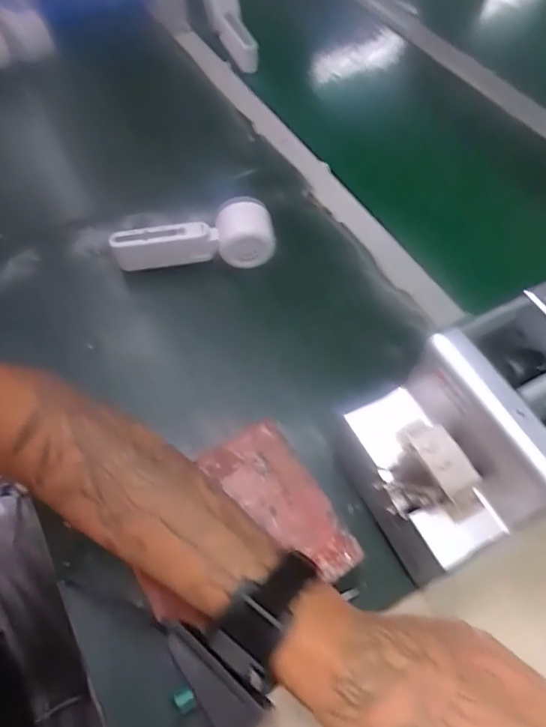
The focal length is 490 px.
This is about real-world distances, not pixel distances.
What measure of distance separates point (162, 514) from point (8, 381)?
0.125 m

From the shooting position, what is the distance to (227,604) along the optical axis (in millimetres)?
263

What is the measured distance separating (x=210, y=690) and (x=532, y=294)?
1.039 feet

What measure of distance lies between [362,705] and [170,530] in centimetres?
13.0

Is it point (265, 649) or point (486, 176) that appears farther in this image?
point (486, 176)

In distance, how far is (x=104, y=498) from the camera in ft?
0.944

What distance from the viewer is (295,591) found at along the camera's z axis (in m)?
0.269

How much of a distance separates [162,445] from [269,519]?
4.10 inches

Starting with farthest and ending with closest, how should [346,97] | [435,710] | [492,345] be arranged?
1. [346,97]
2. [492,345]
3. [435,710]

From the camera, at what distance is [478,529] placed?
325mm

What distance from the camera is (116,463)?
0.966 ft

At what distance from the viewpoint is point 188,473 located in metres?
0.306

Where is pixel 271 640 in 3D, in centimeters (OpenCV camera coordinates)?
(-0.1, 14.2, 25.4)

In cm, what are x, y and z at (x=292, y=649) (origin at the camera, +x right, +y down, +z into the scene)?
(1.0, 14.7, 25.3)

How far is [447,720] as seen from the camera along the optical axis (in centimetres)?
22.5

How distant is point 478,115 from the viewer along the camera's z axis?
118.6 cm

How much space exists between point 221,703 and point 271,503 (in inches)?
5.11

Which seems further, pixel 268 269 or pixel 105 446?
pixel 268 269

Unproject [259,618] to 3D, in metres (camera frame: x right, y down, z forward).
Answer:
(-0.007, 0.132, 0.255)

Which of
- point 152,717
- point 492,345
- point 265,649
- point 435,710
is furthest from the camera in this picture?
point 492,345

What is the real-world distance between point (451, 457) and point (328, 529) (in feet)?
0.338

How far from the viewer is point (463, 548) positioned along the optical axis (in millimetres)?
320

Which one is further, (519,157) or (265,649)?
(519,157)
